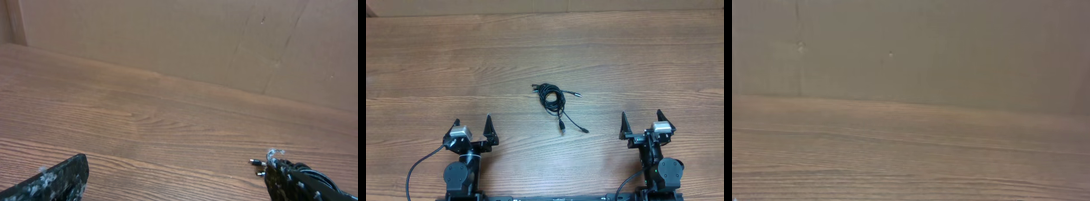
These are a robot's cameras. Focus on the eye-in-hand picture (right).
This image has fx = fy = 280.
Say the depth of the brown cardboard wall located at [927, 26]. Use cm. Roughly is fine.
58 centimeters
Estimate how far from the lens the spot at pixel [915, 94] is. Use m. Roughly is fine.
0.64 meters
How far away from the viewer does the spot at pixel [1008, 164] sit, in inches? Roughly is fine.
18 inches
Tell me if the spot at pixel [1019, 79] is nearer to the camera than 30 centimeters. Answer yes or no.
no
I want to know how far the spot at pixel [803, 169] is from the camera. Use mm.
384 millimeters
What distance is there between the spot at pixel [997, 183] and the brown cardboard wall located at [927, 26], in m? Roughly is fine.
0.33 meters
